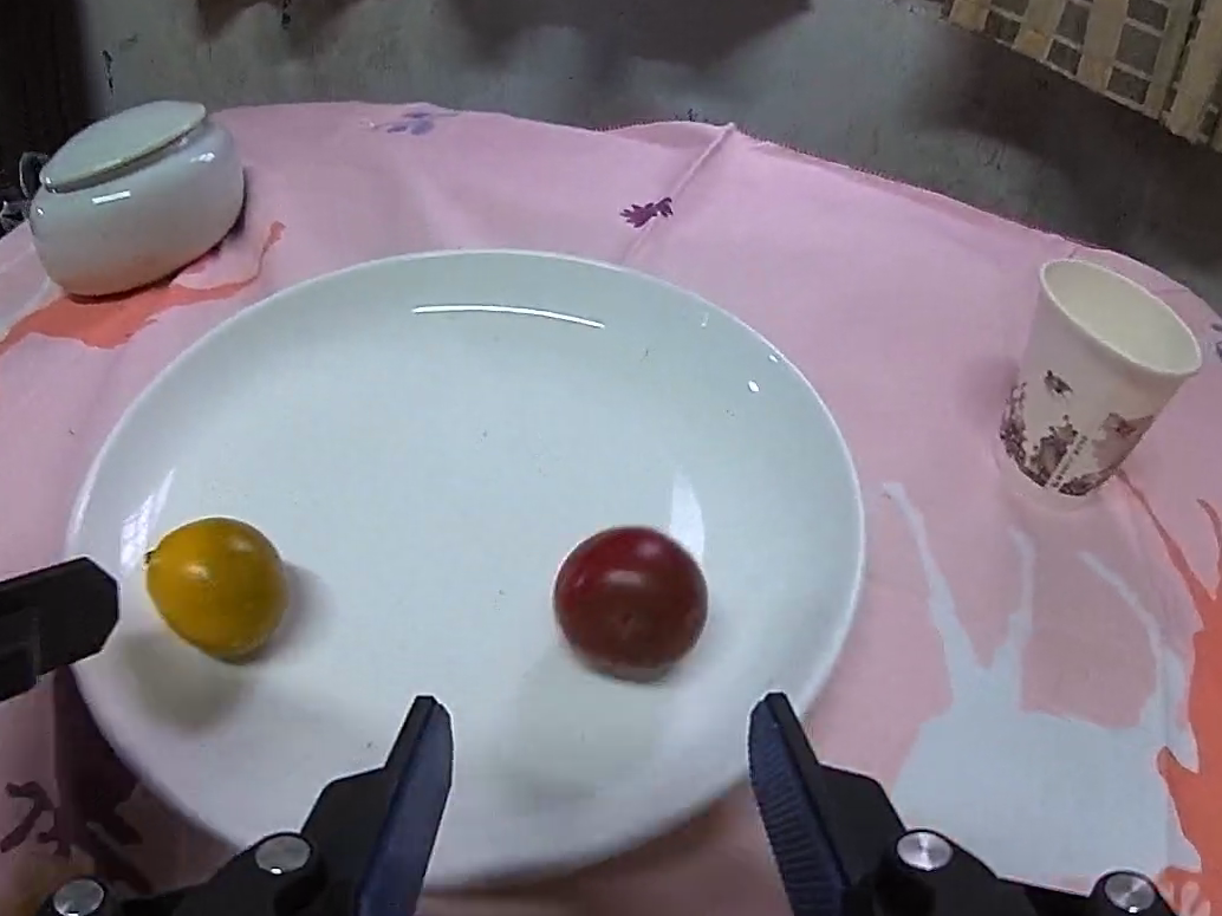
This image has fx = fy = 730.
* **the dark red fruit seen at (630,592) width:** 4.0 cm
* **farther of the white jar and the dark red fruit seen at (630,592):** The white jar
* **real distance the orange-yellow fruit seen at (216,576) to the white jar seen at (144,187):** 26.6 cm
